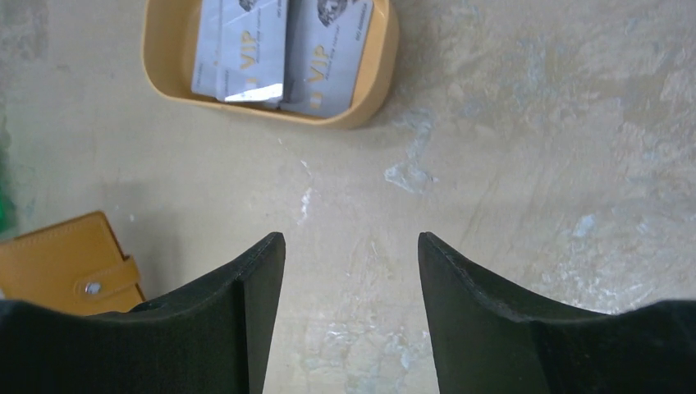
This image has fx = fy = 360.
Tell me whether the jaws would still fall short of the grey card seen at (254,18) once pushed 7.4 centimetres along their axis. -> Yes.
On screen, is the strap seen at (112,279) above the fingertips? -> No.
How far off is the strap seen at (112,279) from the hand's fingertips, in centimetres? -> 23.1 centimetres.
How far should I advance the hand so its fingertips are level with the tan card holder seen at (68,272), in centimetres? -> 4.2 centimetres.
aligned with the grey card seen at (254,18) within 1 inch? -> No.
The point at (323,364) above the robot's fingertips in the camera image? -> No.
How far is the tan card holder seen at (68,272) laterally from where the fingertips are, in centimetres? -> Left by 21.3 centimetres.
